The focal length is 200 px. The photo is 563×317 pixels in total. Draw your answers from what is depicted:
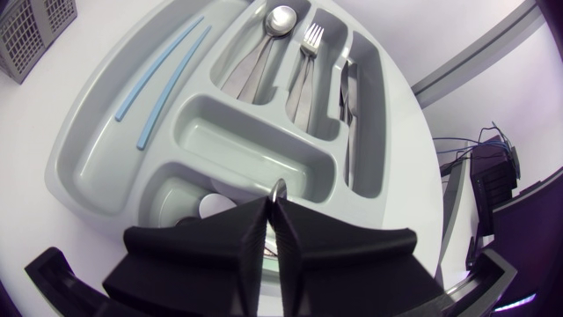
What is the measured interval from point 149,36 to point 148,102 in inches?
2.63

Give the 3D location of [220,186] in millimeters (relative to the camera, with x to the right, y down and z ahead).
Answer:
(-36, 26, 131)

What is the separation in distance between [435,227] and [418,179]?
11.8 centimetres

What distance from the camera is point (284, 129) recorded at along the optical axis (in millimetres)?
147

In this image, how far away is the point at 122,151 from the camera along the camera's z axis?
0.436 feet

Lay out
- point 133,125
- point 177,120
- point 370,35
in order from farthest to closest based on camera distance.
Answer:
point 370,35 → point 133,125 → point 177,120

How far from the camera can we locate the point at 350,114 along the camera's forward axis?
0.241 meters

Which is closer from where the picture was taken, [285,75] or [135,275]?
[135,275]

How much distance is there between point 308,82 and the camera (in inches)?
9.24

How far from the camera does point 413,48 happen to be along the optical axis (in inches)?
19.66

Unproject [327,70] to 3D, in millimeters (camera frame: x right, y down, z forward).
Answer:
(72, -103, 243)

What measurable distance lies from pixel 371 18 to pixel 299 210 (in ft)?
2.139

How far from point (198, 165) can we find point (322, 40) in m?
0.271

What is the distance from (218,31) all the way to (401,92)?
15.20 inches

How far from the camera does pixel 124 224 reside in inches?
3.61

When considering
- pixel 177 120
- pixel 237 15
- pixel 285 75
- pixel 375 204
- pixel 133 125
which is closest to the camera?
pixel 177 120

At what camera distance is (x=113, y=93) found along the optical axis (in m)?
0.131

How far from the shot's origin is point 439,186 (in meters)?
0.322

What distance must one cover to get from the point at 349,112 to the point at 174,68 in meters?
0.214

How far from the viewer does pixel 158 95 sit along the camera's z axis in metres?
0.162

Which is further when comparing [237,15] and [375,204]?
[237,15]

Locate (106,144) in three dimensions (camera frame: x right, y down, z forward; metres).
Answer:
(-0.143, -0.003, 0.128)

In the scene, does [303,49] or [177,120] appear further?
[303,49]
